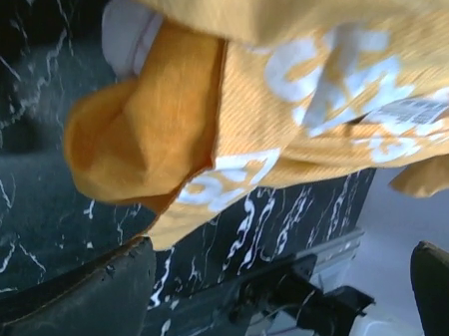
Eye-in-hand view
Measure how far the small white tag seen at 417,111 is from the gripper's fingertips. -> around 115 mm
